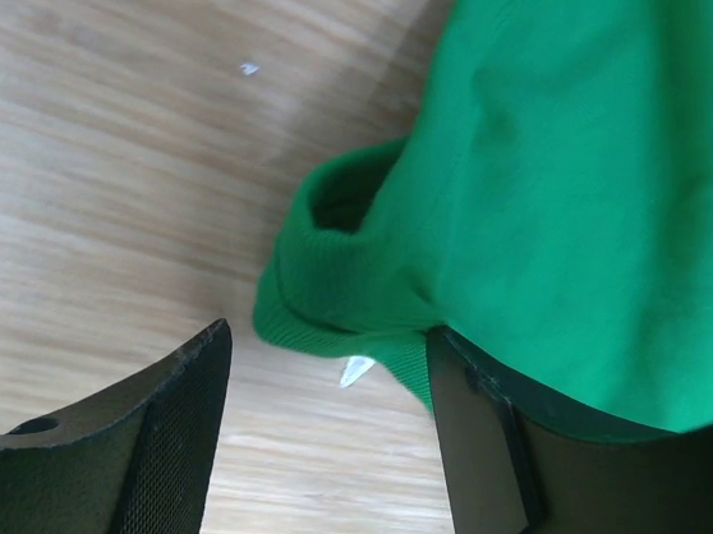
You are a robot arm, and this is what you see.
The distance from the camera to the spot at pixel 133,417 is 79 millimetres.
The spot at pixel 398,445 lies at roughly 188 millimetres from the camera.
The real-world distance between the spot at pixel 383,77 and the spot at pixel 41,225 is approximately 100 millimetres.
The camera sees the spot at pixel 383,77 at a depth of 140 millimetres.
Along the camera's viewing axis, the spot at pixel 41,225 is 128 millimetres out.
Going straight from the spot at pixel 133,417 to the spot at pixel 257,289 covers 74 millimetres.
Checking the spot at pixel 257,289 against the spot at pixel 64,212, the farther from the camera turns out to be the spot at pixel 257,289.
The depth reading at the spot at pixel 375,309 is 151 millimetres.
